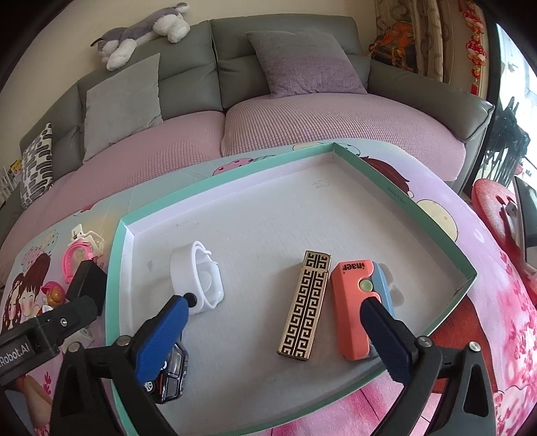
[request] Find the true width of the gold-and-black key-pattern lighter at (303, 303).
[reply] 2.0cm
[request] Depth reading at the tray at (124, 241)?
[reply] 19.1cm
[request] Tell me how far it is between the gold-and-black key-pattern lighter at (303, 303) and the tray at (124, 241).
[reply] 20.3cm
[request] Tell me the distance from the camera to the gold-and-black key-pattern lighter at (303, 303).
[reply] 13.1cm
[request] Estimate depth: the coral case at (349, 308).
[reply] 11.9cm
